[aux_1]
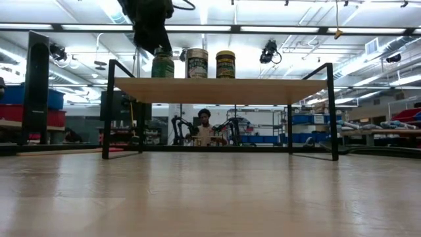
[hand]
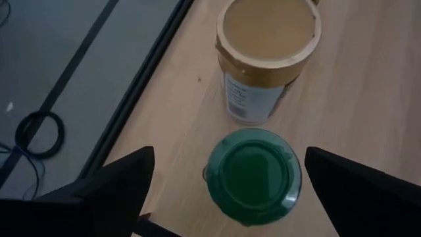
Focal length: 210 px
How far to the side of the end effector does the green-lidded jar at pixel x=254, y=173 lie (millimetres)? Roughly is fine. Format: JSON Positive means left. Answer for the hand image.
{"left_mm": -10}
